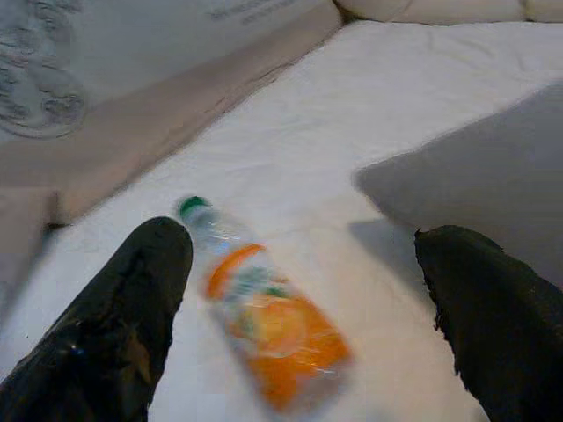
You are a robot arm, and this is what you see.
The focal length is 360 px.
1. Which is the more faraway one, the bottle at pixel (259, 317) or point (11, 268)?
point (11, 268)
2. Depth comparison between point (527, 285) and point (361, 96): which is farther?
point (361, 96)
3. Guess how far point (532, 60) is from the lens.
approx. 612 mm
